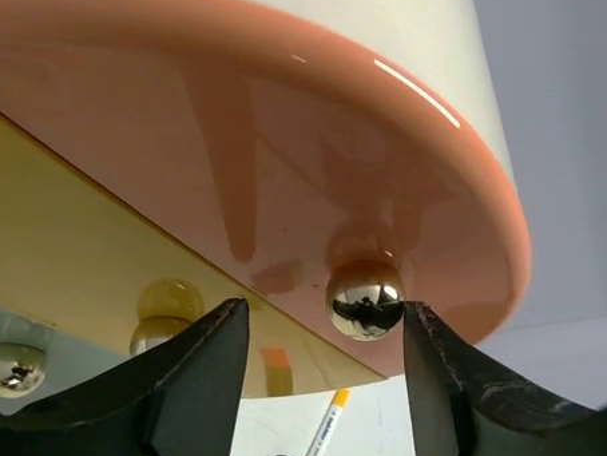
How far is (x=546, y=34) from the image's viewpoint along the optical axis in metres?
0.52

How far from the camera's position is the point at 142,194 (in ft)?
0.41

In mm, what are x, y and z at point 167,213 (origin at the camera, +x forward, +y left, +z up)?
(130, 33, 3)

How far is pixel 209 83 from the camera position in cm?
9.7

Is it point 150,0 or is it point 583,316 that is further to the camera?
point 583,316

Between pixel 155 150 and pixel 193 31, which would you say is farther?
pixel 155 150

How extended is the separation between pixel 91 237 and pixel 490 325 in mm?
131

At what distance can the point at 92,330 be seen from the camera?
0.19 meters

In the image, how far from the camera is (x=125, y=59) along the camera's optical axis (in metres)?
0.10

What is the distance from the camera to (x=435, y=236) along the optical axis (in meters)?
0.14

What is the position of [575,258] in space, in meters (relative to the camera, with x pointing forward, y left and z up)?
(0.791, -0.427, -0.048)

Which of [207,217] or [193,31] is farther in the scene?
[207,217]

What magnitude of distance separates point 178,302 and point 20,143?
6.9cm

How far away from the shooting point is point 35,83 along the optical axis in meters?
0.10

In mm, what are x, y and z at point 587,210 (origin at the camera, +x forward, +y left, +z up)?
(704, -396, 25)

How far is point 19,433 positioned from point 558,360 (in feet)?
3.32

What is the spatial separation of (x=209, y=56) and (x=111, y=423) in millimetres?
61

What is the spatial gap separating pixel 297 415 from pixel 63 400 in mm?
446

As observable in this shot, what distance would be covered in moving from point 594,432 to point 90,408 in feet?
0.21

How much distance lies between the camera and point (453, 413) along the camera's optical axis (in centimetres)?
7.6

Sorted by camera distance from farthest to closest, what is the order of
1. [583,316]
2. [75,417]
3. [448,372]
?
1. [583,316]
2. [448,372]
3. [75,417]

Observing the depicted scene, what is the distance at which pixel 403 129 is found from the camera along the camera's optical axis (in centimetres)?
10.6

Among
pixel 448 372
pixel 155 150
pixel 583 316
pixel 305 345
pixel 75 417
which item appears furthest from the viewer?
pixel 583 316
